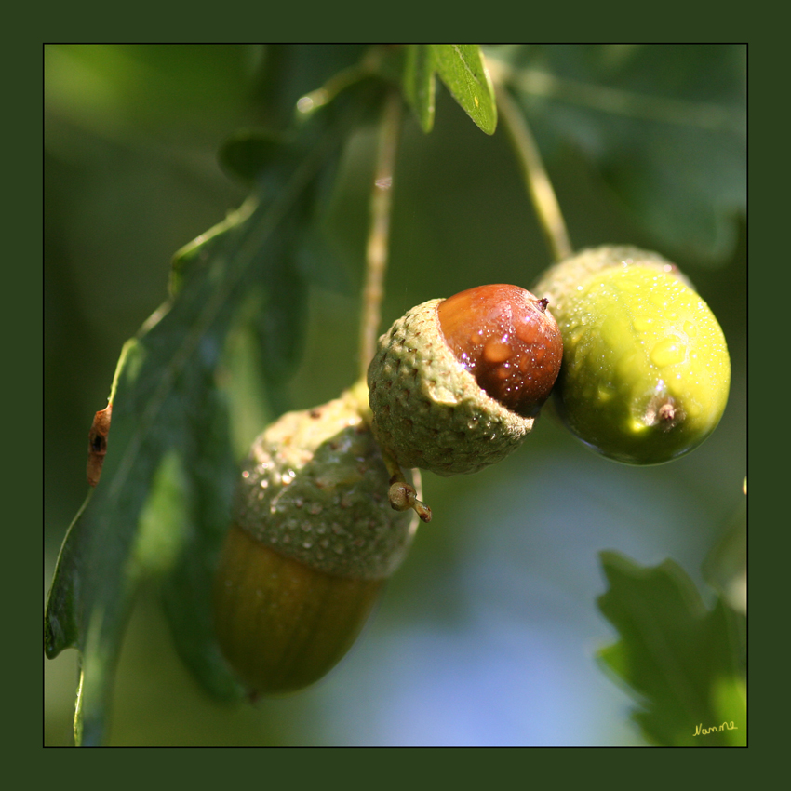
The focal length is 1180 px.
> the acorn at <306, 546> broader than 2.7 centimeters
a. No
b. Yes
a.
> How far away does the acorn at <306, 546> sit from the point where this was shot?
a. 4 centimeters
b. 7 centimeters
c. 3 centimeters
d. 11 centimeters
d.
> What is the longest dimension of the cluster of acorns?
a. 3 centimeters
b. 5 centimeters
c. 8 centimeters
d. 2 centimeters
b.
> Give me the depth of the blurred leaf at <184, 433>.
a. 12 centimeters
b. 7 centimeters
a.
